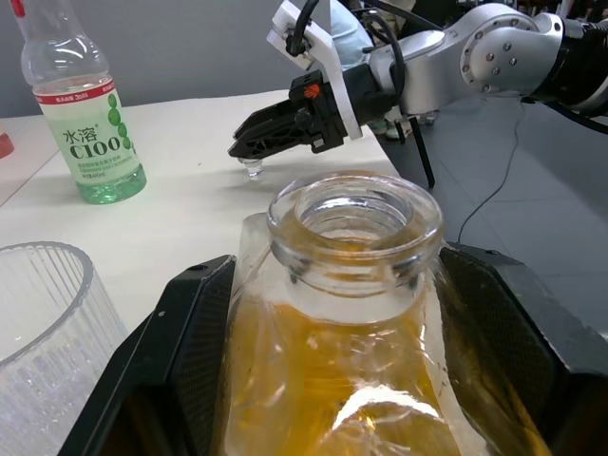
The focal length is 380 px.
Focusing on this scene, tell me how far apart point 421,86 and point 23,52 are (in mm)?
316

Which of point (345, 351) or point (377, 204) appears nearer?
point (345, 351)

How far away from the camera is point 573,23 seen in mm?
261

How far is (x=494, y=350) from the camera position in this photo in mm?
71

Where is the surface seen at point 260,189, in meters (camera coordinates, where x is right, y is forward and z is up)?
(-0.039, 0.350, 0.036)

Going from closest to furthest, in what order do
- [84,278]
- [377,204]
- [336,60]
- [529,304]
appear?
[529,304] < [377,204] < [84,278] < [336,60]

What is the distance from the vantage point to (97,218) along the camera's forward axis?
327mm

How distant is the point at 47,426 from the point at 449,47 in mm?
306

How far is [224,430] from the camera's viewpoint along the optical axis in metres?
0.069

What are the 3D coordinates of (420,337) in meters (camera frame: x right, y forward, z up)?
(0.024, 0.077, -0.023)

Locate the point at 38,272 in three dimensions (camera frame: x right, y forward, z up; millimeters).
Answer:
(-104, 146, -17)

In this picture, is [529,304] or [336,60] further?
[336,60]

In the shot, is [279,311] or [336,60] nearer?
[279,311]

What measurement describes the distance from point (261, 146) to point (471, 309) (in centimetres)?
28.1

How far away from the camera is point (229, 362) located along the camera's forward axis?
77mm

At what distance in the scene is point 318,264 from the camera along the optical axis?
0.077 meters

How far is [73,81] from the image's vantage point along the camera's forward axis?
29.9cm

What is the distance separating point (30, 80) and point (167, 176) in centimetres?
13.7

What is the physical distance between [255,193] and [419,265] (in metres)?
0.274

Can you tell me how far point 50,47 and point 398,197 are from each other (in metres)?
0.326

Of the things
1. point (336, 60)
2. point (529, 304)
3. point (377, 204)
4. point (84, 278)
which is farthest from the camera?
point (336, 60)

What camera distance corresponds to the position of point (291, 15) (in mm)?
254

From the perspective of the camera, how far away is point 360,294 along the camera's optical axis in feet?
0.258
